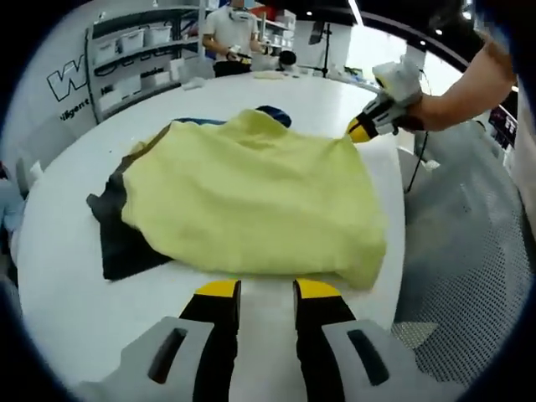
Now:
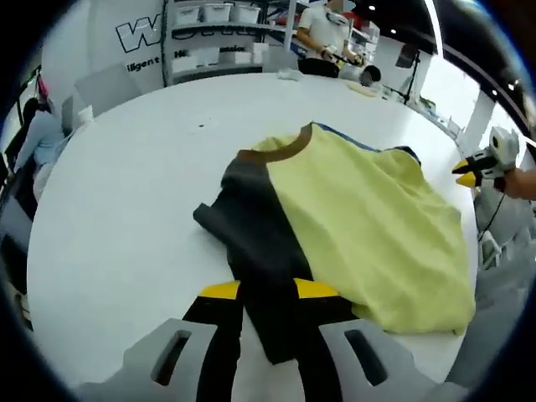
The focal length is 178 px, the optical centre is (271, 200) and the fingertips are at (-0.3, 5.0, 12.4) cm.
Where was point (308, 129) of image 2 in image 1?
[168, 126]
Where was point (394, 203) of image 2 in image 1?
[234, 161]
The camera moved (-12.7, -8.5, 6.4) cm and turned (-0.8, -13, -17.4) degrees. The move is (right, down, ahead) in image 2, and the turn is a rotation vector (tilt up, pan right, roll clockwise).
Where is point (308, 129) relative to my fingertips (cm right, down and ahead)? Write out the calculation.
Same point in image 1: (168, 126)
Lens distortion: too large to triangulate
Depth by eye ≈ 26.4 cm
Right of the camera ≈ 6.0 cm
Down from the camera ≈ -11.3 cm
From the fingertips = (right, down, depth) - fingertips = (6.0, -11.3, 26.4) - (-0.3, 5.0, 12.4) = (6.3, -16.3, 14.0) cm
Between the fingers? no
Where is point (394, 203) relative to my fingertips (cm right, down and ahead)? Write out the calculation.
Same point in image 1: (234, 161)
Lens distortion: too large to triangulate
Depth by eye ≈ 17.9 cm
Right of the camera ≈ 14.9 cm
Down from the camera ≈ 0.3 cm
From the fingertips = (right, down, depth) - fingertips = (14.9, 0.3, 17.9) - (-0.3, 5.0, 12.4) = (15.2, -4.7, 5.5) cm
Between the fingers? no
